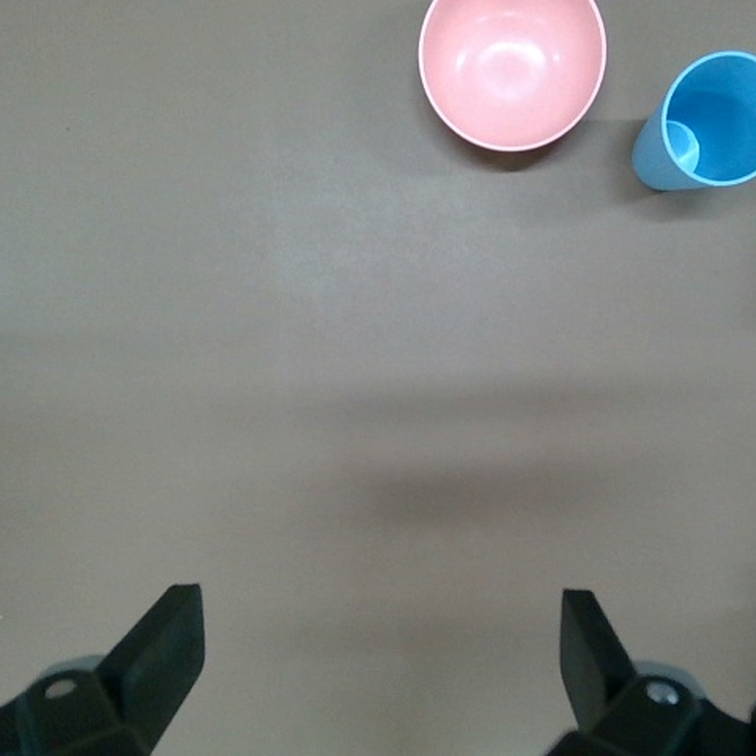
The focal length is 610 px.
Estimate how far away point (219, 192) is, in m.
0.505
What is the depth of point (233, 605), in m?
0.560
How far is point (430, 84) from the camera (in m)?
0.449
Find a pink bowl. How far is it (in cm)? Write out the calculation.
Location: (512, 70)
Edge pixels: (421, 75), (602, 75)
Apparent span = 602 - 421 = 181 px
Actual span ~ 13.2 cm
Depth = focal length * actual span / apparent span = 610 * 13.2 / 181 = 44.5 cm
